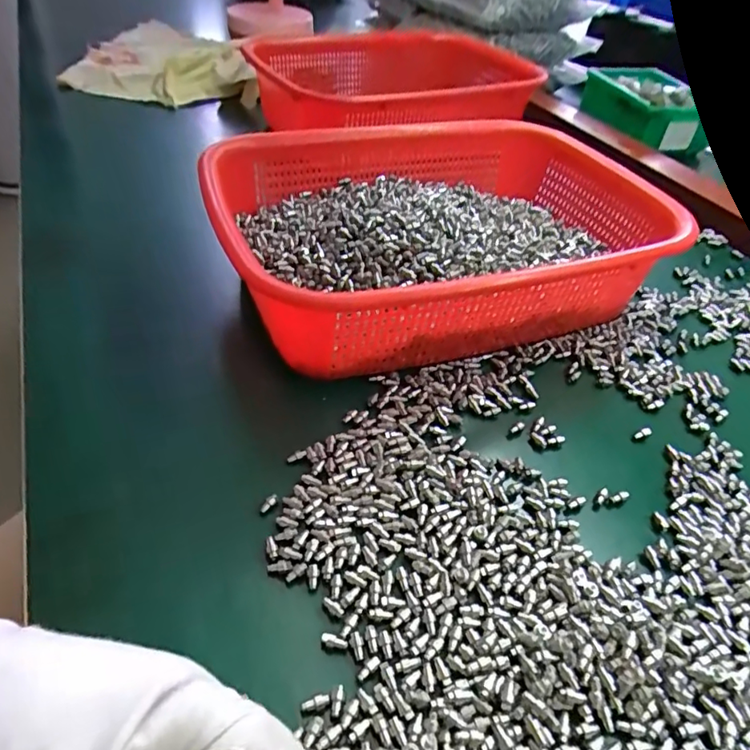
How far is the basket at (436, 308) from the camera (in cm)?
37.1
